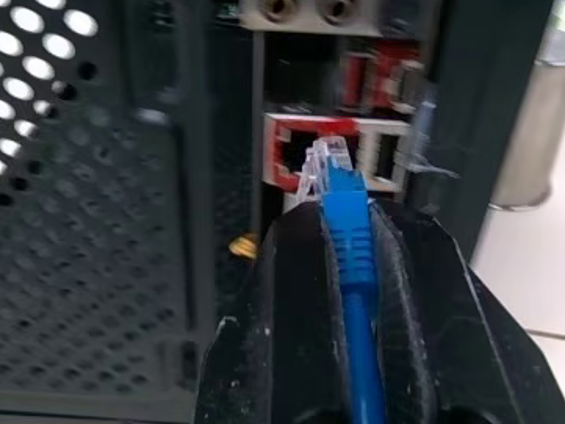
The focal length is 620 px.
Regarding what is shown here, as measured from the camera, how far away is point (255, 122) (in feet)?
0.473

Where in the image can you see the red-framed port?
(295, 152)

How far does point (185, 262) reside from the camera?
172mm

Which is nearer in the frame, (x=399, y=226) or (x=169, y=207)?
(x=399, y=226)

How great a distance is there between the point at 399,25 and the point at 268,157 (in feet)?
0.145

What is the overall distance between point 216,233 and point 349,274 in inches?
3.42

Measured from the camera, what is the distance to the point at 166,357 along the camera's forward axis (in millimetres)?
200

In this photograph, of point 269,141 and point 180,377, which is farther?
point 180,377

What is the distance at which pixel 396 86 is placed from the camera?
139 mm

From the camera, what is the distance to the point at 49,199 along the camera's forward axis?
15.6cm

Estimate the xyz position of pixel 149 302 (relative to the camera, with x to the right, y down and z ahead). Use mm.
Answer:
(-39, 26, 183)

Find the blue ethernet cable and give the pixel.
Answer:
(354, 305)

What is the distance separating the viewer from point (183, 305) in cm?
18.4

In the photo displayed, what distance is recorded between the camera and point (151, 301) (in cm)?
18.2

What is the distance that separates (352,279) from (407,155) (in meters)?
0.075

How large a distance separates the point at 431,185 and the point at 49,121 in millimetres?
92

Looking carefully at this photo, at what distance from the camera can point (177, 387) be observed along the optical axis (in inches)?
8.26

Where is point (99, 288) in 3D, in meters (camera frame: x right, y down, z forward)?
(-0.052, 0.022, 0.179)
